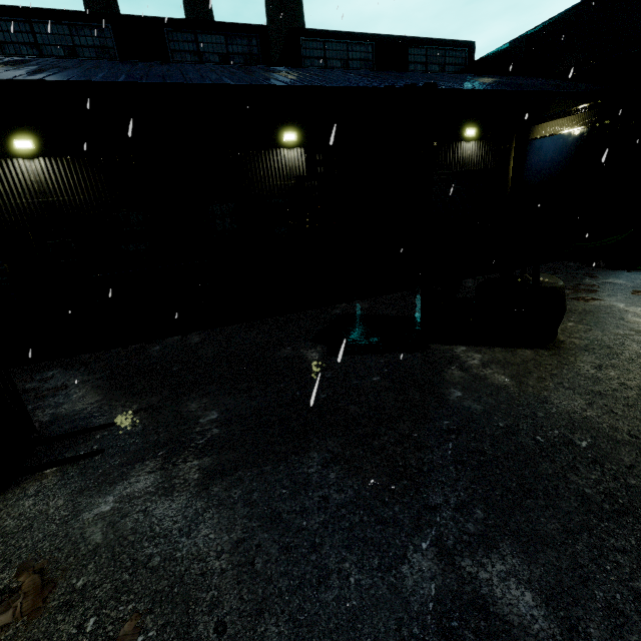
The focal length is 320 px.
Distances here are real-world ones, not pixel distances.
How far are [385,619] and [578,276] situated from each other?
1152 cm

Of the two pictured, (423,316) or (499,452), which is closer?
(499,452)

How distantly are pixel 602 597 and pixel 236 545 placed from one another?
2.88 m

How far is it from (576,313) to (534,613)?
702 centimetres

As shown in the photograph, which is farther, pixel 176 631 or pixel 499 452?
pixel 499 452

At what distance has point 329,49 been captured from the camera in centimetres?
1593

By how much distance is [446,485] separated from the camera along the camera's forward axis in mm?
3344

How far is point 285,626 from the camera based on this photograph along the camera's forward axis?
2.34 metres

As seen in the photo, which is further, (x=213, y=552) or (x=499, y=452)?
(x=499, y=452)

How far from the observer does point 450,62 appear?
59.7ft

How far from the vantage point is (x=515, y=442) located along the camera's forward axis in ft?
12.5

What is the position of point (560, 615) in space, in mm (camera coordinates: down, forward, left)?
(2074, 2254, -1687)

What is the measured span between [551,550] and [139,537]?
3.70m

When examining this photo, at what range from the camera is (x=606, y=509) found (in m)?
2.95

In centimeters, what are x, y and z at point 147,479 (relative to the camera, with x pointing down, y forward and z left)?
(188, 379, 204)

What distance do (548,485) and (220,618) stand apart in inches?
127

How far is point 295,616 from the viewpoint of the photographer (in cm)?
239

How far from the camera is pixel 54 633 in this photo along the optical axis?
2.42 m

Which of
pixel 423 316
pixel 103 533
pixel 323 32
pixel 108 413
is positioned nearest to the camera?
pixel 103 533

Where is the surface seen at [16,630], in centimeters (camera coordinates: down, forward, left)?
(238, 246, 234)

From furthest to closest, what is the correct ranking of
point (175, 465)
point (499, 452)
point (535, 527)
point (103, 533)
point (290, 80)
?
point (290, 80)
point (175, 465)
point (499, 452)
point (103, 533)
point (535, 527)

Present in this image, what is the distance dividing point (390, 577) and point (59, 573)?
9.49 ft

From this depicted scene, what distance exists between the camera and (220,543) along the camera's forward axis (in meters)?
2.97
